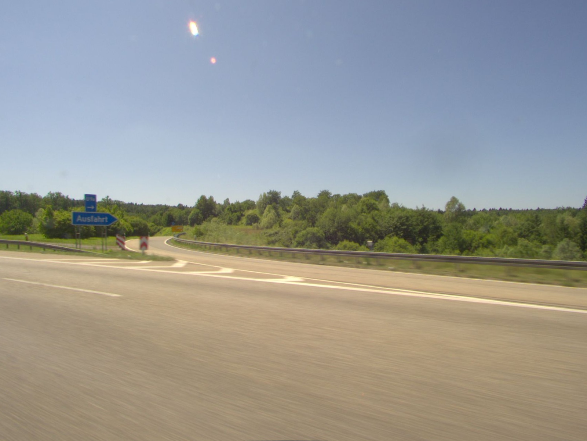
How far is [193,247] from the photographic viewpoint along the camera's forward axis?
36515 mm

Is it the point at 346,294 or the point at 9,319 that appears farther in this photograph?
the point at 346,294

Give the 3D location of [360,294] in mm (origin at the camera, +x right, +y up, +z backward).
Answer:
(1582, -1697, -8559)

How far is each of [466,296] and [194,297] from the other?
634cm

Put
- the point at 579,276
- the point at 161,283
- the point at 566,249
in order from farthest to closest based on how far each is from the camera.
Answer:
1. the point at 566,249
2. the point at 579,276
3. the point at 161,283

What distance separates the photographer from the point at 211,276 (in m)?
11.6

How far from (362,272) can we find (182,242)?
35534 mm

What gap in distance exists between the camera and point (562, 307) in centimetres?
751

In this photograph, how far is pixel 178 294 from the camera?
327 inches

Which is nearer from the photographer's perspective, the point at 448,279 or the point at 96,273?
the point at 96,273

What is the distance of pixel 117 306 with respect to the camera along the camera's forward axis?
7.06m

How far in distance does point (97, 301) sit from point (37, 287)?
10.3ft

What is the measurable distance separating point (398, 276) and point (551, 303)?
20.6 feet

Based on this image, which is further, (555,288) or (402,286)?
(555,288)

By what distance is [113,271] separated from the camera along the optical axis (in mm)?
12772

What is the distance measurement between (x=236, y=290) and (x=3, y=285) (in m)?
6.33

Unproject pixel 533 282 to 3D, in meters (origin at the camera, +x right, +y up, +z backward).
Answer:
(8.76, -2.17, -13.31)

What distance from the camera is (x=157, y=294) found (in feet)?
27.0

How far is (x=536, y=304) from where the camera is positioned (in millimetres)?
7751

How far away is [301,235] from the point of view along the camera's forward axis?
256 ft

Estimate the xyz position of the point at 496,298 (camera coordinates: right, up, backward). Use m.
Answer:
(4.68, -1.74, -8.39)

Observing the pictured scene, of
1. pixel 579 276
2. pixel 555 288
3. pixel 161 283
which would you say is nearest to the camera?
pixel 161 283

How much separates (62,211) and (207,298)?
61968 millimetres
